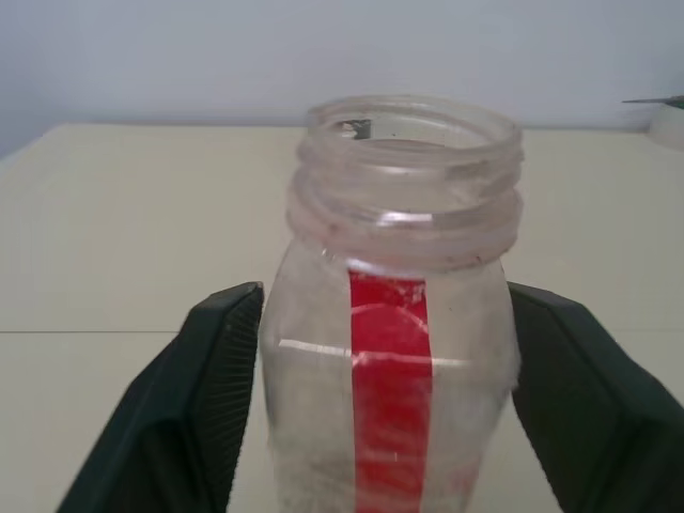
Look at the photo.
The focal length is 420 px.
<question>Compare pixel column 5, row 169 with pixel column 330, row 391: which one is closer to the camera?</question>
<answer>pixel column 330, row 391</answer>
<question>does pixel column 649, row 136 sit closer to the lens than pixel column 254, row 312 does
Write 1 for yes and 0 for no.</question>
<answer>0</answer>
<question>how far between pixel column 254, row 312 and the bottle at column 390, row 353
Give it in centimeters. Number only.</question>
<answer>3.0</answer>
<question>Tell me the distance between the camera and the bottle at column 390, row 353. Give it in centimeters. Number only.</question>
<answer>7.1</answer>
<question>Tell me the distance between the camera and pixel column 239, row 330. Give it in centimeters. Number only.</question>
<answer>7.8</answer>
